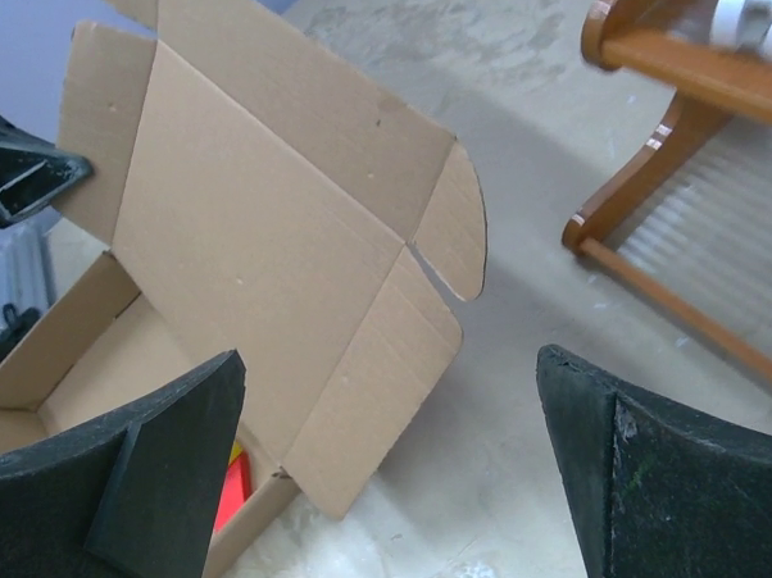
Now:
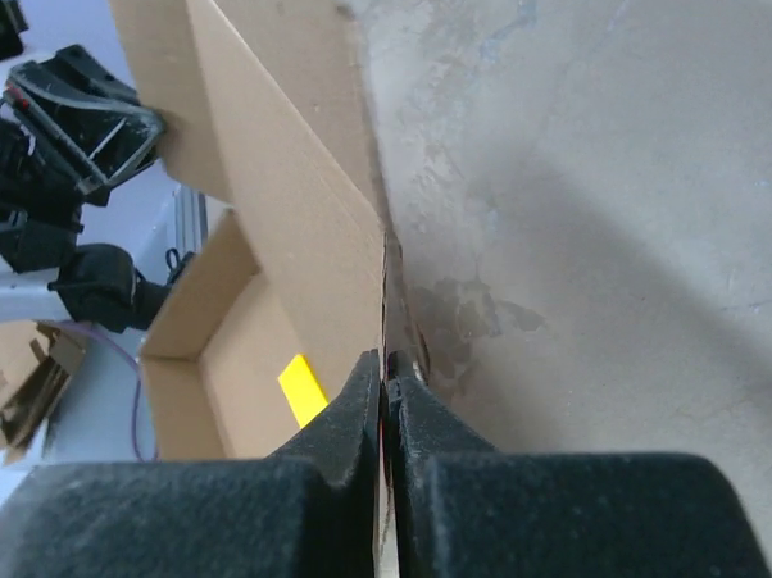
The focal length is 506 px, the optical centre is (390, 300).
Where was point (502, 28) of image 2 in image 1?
hidden
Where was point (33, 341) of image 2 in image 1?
out of view
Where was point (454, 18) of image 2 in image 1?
hidden
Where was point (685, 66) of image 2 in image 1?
[501, 176]
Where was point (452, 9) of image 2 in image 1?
hidden
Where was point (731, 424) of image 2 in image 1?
hidden
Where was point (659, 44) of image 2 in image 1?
[484, 161]
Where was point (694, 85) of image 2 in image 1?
[507, 189]
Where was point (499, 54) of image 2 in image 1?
hidden
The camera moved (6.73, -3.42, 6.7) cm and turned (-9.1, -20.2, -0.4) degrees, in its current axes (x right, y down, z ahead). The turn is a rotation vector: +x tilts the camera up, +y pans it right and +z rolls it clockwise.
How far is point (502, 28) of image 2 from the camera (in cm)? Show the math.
In image 1: hidden, so can't triangulate
Depth ≈ 40.2 cm
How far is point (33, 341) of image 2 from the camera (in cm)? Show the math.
In image 1: out of view, so can't triangulate
Depth ≈ 87.4 cm
